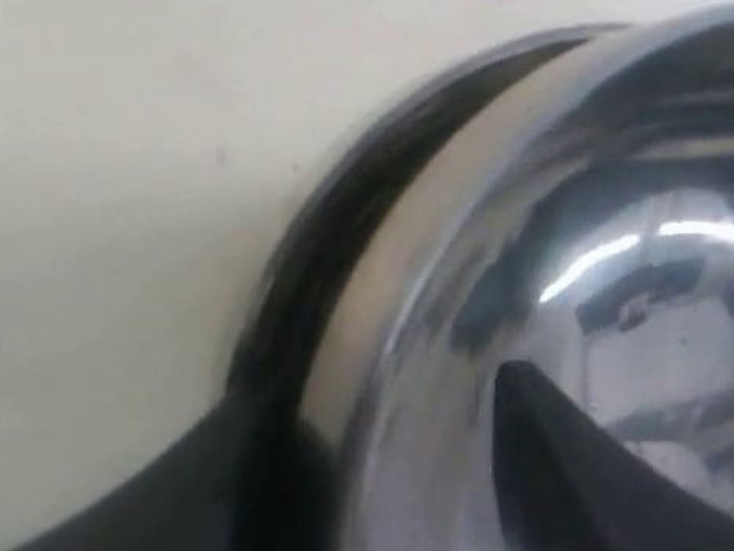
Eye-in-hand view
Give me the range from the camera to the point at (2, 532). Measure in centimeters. 17.0 cm
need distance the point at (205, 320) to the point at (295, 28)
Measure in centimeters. 7.1 cm
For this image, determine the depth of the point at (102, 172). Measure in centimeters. 17.0 cm
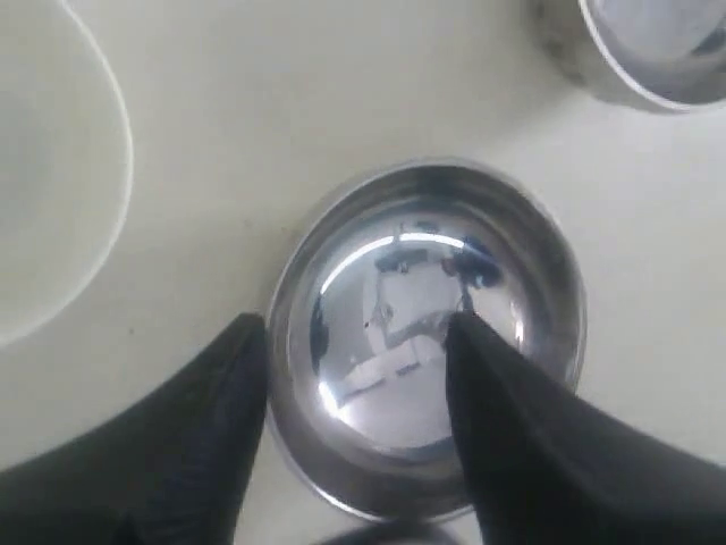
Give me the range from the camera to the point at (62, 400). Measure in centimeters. 23.5 cm
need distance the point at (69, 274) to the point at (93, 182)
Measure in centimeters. 3.9 cm
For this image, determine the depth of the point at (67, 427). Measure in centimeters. 23.6 cm
